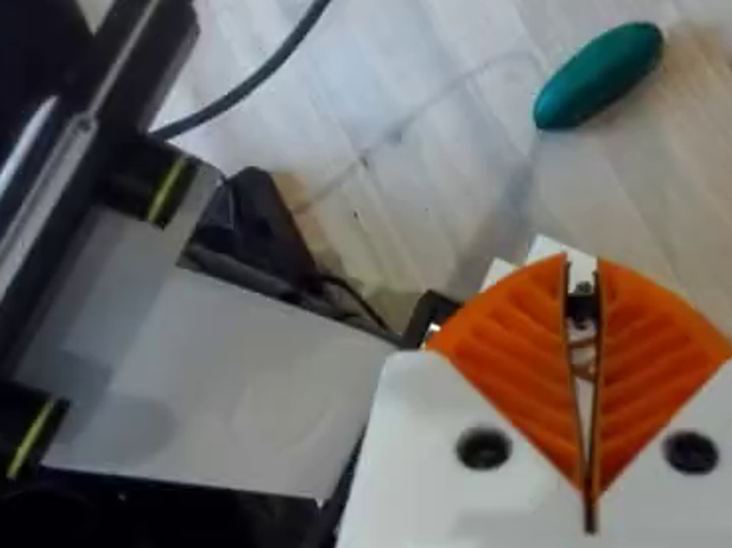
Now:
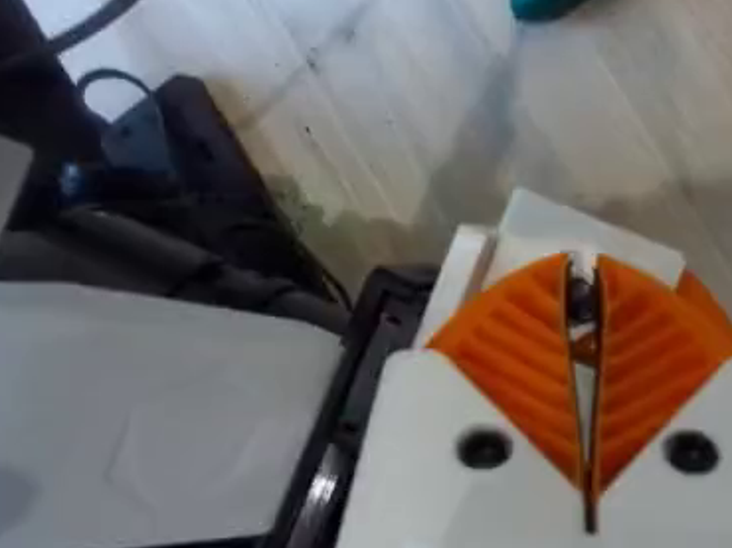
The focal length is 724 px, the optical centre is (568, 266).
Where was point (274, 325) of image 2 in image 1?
[348, 332]
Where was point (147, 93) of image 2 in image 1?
[223, 181]
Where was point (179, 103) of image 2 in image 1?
[248, 190]
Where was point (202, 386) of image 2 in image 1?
[295, 369]
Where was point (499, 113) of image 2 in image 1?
[519, 204]
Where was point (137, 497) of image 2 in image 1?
[241, 448]
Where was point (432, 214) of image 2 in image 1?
[456, 287]
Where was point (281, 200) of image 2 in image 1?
[327, 274]
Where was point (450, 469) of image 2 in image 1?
on the gripper
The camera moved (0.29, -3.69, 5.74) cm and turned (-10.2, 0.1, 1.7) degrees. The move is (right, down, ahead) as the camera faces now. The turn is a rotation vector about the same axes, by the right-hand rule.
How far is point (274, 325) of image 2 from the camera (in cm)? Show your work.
Match in image 1: (348, 332)
Lens distortion: small
Without the rotation = (348, 332) rotated by (10.2, -0.1, -1.7) degrees = (347, 209)
Shift in y = 209 - 325 = -116 px
Pixels from centre = 209 - 266 = -57 px
Depth = (focal length * move down - pixels from centre * move ahead) / shift = (724 * (-3.69) - (-57) * 5.74) / (-116) = (-2671.56 - (-327.18)) / (-116) = -2344.38 / (-116) = 20.2 cm
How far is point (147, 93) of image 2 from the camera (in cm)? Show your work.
Match in image 1: (223, 181)
Lens distortion: small
Without the rotation = (223, 181) rotated by (10.2, -0.1, -1.7) degrees = (204, 57)
Shift in x = 204 - 147 = 57 px
Pixels from centre = 204 - 568 = -364 px
Depth = (focal length * move right - pixels from centre * move ahead) / shift = (724 * 0.29 - (-364) * 5.74) / 57 = (209.96 - (-2089.36)) / 57 = 2299.32 / 57 = 40.3 cm
